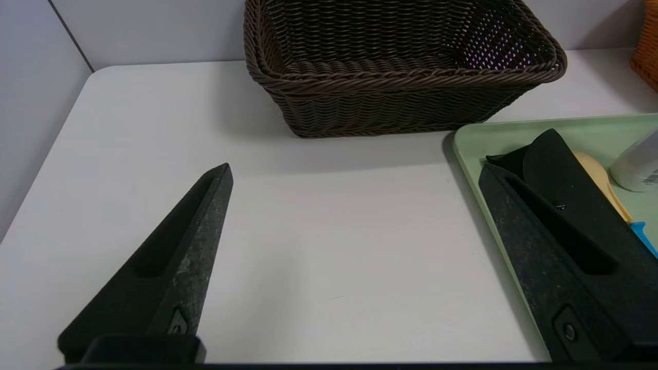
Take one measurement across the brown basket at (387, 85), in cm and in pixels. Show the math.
Physical size ≈ 28.0 cm
Edges: (248, 68), (565, 68)
Size in the image = 565 − 248 = 317 px
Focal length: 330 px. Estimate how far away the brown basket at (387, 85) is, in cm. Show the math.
Depth = focal length × physical size / size in the image = 330 × 28.0 / 317 = 29.1 cm
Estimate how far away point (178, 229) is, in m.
0.085
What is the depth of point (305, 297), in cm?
26.4
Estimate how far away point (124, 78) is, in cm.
42.5
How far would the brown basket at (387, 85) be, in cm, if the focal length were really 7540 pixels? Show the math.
Depth = focal length × physical size / size in the image = 7540 × 28.0 / 317 = 666.0 cm
